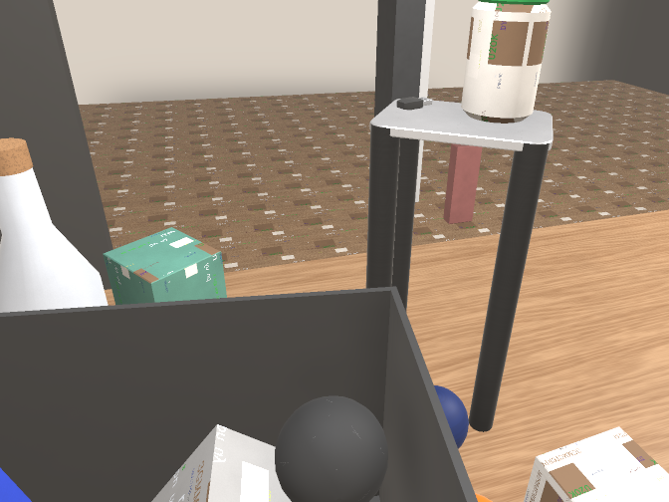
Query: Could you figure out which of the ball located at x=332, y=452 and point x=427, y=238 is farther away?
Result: point x=427, y=238
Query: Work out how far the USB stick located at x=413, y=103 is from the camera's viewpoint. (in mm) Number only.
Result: 453
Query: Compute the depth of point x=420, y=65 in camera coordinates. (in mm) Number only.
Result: 2187
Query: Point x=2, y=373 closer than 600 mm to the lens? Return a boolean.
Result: true
